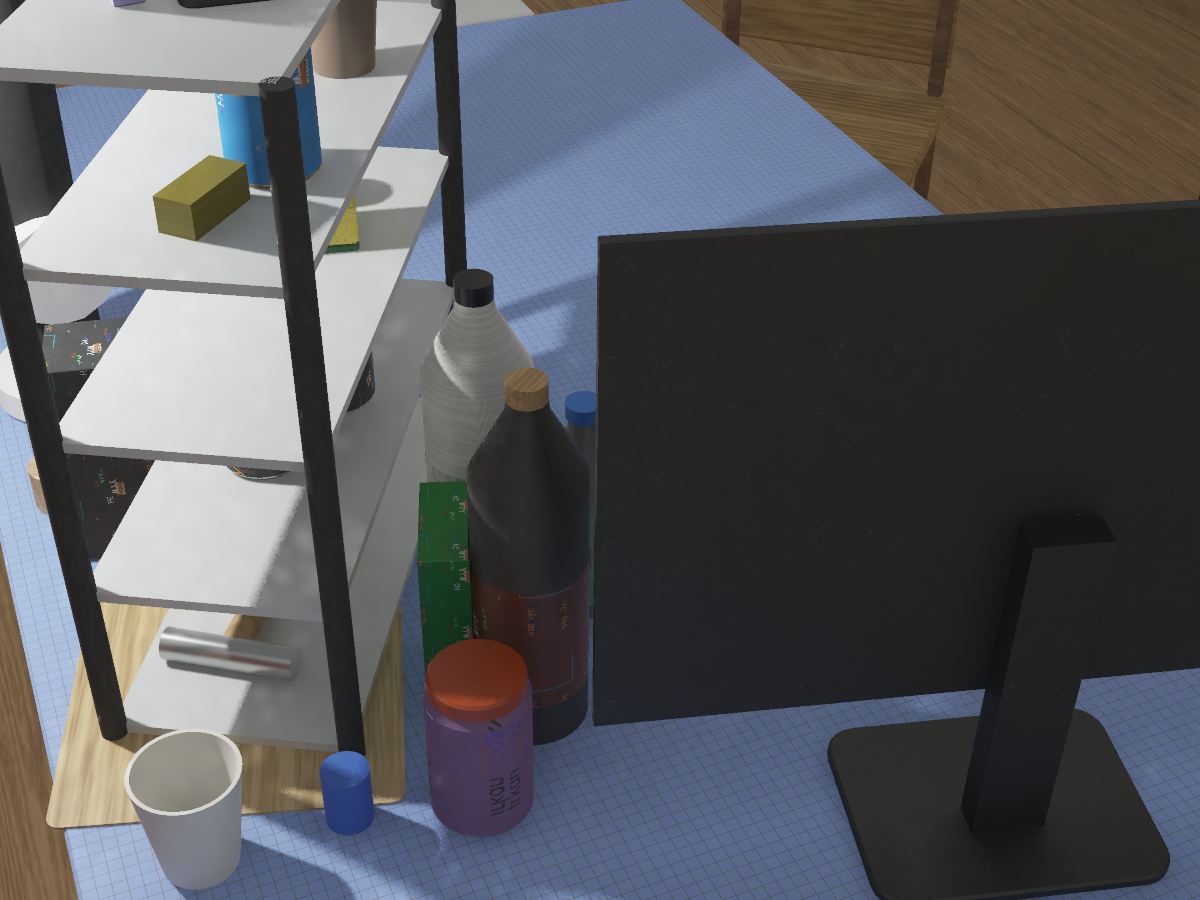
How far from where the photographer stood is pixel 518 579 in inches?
46.28

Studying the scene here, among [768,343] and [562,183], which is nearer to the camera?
[768,343]

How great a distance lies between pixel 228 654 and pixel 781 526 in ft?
1.653

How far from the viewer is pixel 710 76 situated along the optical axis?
2.275m

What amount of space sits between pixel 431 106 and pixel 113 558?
1.111 meters

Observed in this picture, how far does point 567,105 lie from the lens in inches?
86.46

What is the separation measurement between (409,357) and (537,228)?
0.523m

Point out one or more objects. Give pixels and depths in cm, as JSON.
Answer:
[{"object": "cup", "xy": [186, 785], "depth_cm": 118.1}, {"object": "box", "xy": [444, 566], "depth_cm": 119.3}]

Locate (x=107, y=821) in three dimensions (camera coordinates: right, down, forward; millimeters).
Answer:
(-360, 271, 1208)

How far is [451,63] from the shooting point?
140.8 centimetres

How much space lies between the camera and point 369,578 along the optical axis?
1414 mm

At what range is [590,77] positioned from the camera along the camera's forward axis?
7.442 feet

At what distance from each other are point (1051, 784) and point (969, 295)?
41.4 cm

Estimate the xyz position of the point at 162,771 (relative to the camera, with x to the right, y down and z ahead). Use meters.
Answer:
(-0.308, 0.226, 1.165)

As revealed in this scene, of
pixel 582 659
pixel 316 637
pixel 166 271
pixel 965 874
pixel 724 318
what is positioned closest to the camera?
pixel 724 318

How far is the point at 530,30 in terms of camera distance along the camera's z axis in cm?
239.7

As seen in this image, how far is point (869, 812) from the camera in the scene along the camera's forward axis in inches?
47.75

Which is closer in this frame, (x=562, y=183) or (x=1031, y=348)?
(x=1031, y=348)
